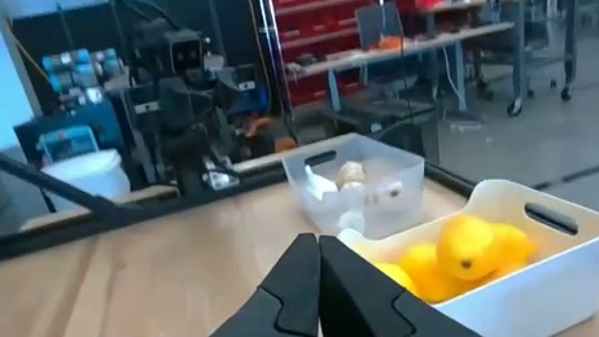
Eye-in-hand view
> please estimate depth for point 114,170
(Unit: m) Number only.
2.221
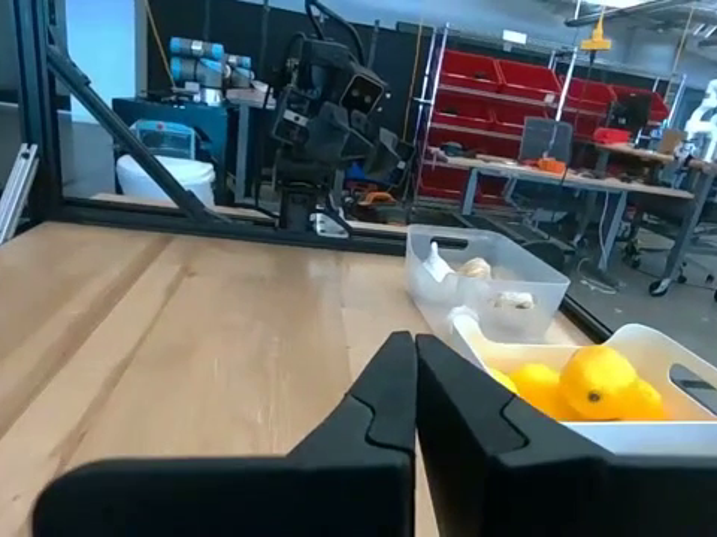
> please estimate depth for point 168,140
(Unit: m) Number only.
2.489
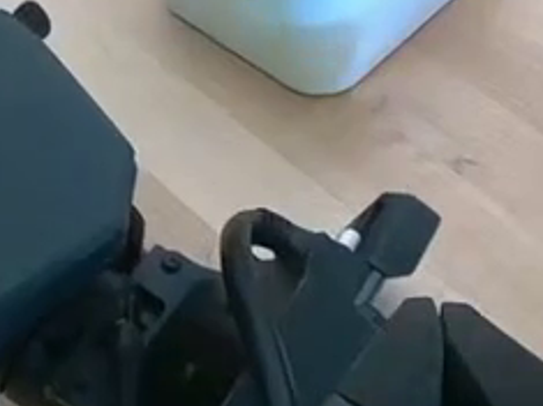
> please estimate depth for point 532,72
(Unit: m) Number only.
0.361
